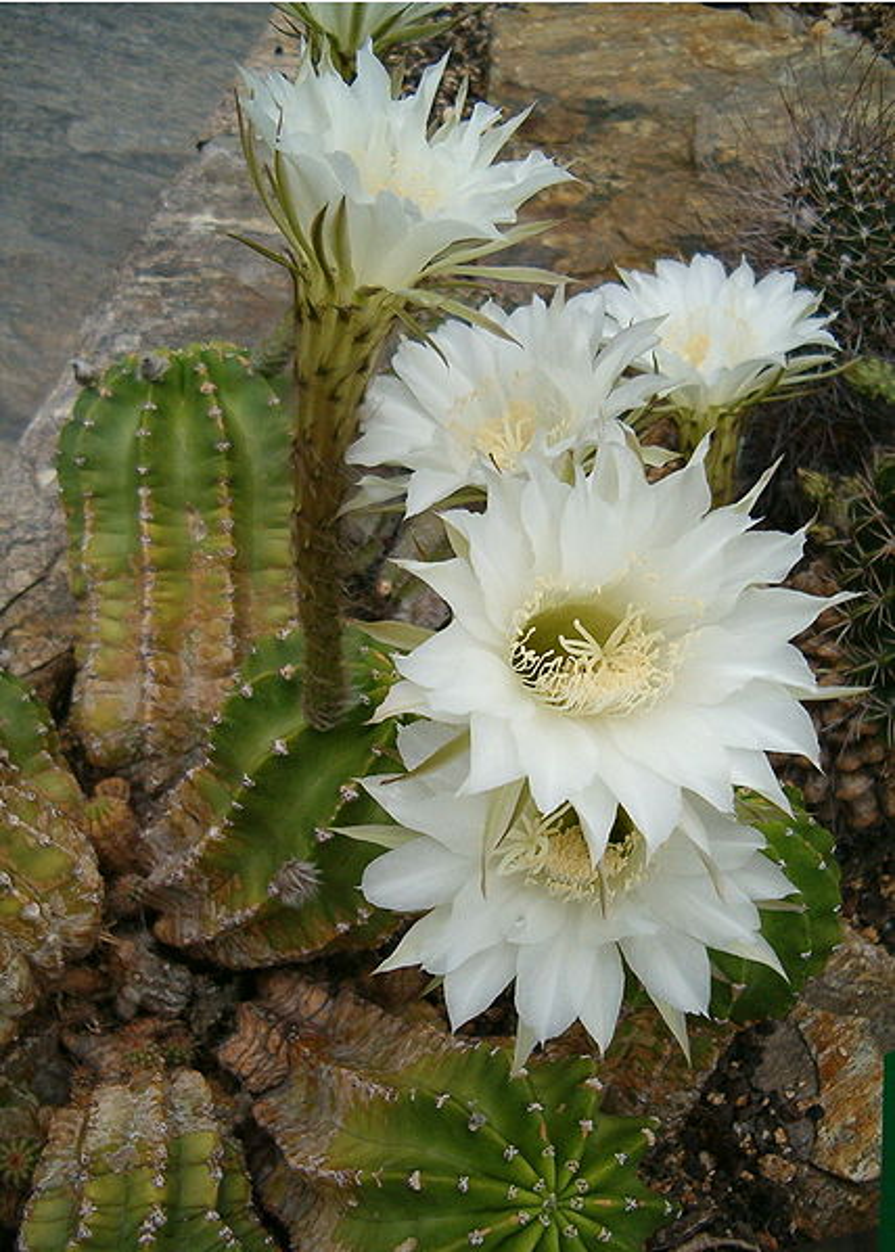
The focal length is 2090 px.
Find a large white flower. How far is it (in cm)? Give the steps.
Pixel: (617, 644)
Edges: (408, 565), (827, 690)
Apparent size = sqrt((827 - 408)^2 + (690 - 565)^2) = 437 px
Actual size ≈ 9.3 cm
Distance = focal length * actual size / apparent size = 2090 * 9.3 / 437 = 44.5 cm
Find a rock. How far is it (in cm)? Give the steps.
Pixel: (845, 1094)
Edges: (835, 1014), (858, 1181)
Apparent size = sqrt((858 - 835)^2 + (1181 - 1014)^2) = 169 px
Actual size ≈ 5.1 cm
Distance = focal length * actual size / apparent size = 2090 * 5.1 / 169 = 63.1 cm
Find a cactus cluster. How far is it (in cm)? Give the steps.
Pixel: (172, 542)
Edges: (151, 780), (197, 345)
Apparent size = sqrt((197 - 151)^2 + (780 - 345)^2) = 437 px
Actual size ≈ 13.5 cm
Distance = focal length * actual size / apparent size = 2090 * 13.5 / 437 = 64.6 cm
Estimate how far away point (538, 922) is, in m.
0.471
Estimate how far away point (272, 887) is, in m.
0.560
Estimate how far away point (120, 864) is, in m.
0.617
